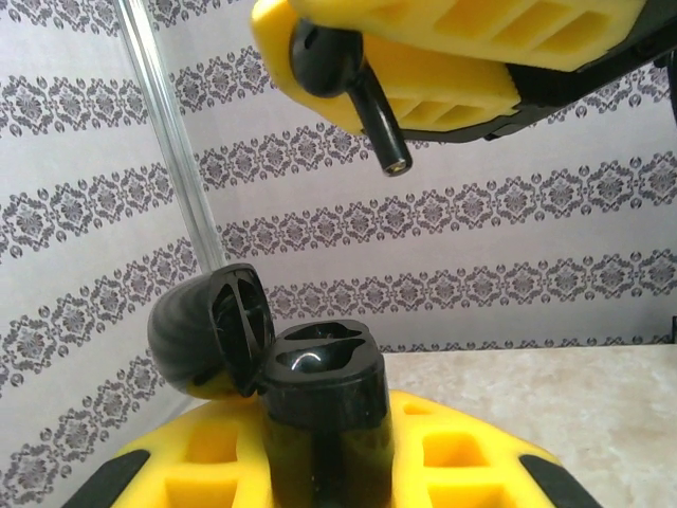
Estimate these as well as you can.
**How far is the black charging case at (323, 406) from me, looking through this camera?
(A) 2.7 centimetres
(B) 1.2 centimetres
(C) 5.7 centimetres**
C

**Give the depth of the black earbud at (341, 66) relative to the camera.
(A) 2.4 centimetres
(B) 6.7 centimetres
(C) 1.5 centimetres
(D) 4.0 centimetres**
B

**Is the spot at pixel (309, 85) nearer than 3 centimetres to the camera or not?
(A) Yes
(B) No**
B

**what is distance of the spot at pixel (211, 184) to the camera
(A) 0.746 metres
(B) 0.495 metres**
A

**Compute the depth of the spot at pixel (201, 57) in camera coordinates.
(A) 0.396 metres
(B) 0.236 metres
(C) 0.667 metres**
C

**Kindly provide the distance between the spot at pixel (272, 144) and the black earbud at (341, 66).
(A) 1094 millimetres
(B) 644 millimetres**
B

